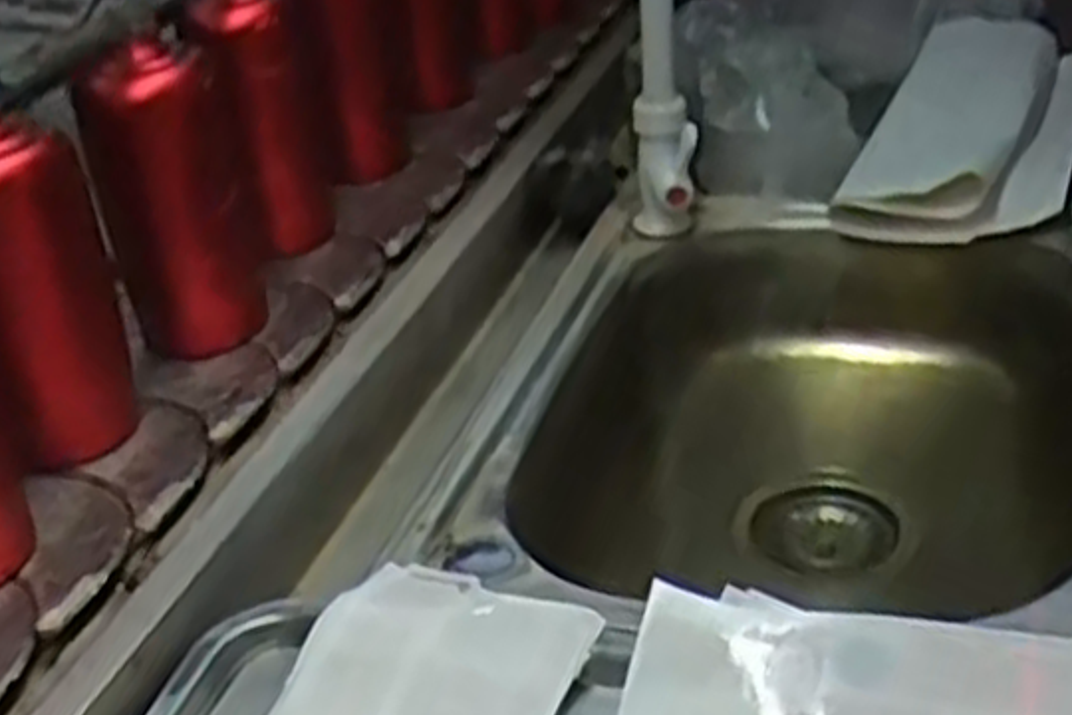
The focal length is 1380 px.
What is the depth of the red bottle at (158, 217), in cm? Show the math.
Edge pixels: (127, 38), (212, 357)
Physical size ≈ 18.6 cm
Size in the image = √((212 − 127)² + (357 − 38)²) = 330 px
Depth = focal length × physical size / size in the image = 1380 × 18.6 / 330 = 77.8 cm
